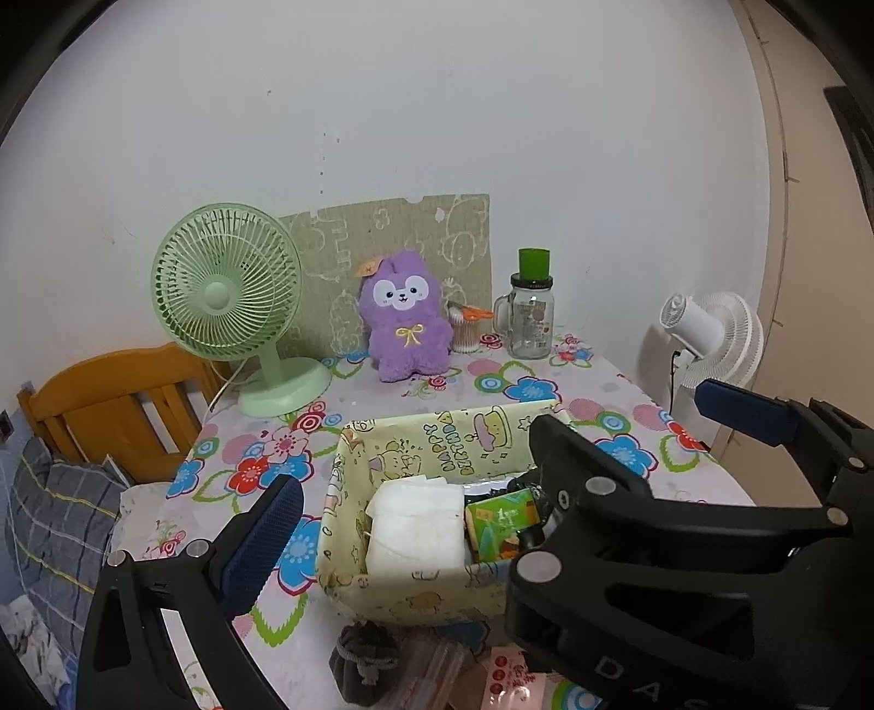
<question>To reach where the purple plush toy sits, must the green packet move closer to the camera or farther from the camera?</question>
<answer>farther</answer>
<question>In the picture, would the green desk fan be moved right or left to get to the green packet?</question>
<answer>right</answer>
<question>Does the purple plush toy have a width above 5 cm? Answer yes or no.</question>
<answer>yes</answer>
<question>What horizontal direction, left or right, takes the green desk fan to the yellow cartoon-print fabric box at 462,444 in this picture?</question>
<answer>right</answer>
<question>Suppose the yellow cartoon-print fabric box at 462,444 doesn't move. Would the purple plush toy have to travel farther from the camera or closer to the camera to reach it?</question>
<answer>closer</answer>
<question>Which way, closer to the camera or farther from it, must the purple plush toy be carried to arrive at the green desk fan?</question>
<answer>closer</answer>
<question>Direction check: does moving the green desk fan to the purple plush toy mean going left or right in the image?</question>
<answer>right</answer>
